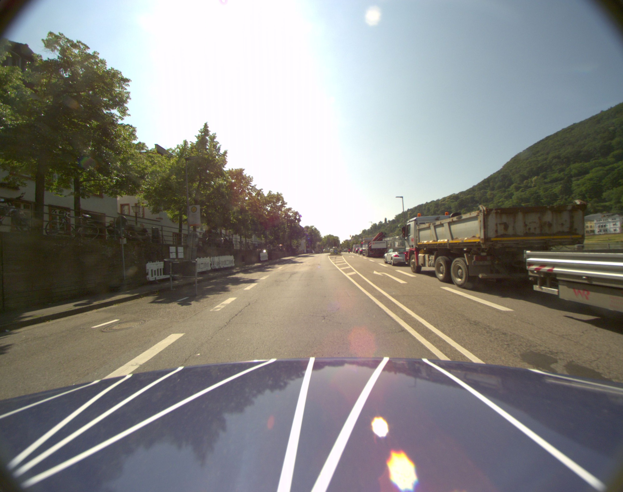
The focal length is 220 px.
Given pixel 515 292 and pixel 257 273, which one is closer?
pixel 515 292

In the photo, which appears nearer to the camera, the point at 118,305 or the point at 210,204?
the point at 118,305

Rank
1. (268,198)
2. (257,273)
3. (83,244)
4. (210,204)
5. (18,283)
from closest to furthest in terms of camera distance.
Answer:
(18,283), (83,244), (257,273), (210,204), (268,198)

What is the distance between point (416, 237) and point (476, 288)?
490 cm

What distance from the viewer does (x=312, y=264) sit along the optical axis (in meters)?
22.0

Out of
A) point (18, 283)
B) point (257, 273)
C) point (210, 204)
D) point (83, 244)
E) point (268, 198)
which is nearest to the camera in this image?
point (18, 283)

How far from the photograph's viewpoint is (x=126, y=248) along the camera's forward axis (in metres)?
9.56

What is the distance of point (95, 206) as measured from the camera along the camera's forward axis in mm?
20222

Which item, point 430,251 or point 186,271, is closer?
point 186,271

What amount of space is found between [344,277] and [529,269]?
8.09 metres

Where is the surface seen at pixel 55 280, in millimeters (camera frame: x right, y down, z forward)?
(-8388, 1050, 7122)

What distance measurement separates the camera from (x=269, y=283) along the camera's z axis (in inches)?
423

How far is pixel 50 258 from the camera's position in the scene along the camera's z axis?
7.03 metres

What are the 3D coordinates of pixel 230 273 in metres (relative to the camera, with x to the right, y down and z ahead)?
(-5.65, 1.72, 15.03)

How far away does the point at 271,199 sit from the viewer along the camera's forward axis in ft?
99.3

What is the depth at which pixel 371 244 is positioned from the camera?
29998 millimetres

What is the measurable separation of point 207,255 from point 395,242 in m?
39.2

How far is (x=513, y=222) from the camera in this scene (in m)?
6.10

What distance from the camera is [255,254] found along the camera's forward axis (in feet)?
78.0

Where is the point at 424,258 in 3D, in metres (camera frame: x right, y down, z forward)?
(5.51, 0.51, 10.83)

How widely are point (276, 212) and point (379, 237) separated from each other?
15.3 meters

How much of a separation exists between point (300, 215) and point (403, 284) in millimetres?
39650

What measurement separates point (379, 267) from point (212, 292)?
41.4ft
